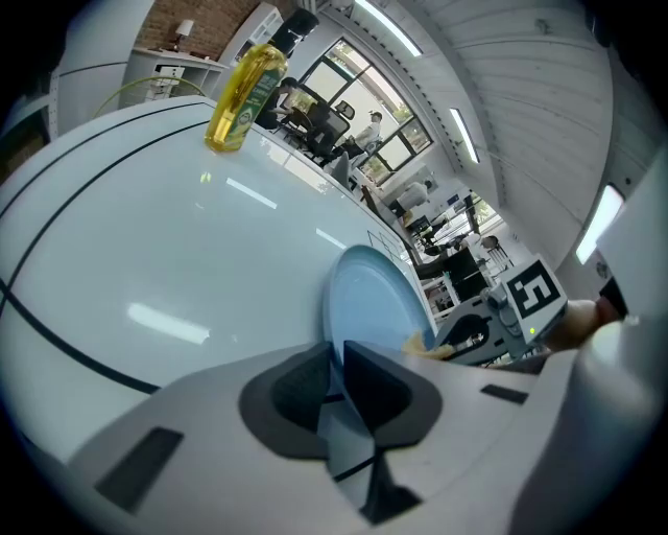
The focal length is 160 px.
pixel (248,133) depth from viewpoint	0.24 m
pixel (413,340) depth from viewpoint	0.22 m
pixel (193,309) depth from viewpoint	0.08 m
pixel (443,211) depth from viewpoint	4.60 m
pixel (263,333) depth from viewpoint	0.11 m
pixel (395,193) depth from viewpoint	3.87 m
